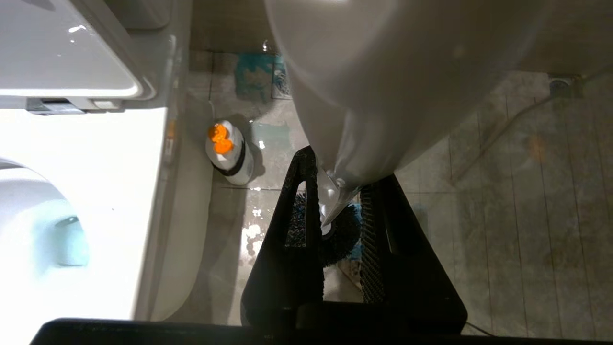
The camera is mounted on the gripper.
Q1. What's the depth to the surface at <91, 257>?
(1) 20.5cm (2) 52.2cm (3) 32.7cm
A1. (3) 32.7cm

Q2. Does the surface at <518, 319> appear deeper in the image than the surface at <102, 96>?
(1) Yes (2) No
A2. (1) Yes

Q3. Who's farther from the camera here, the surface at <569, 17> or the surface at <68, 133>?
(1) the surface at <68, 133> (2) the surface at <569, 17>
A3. (2) the surface at <569, 17>

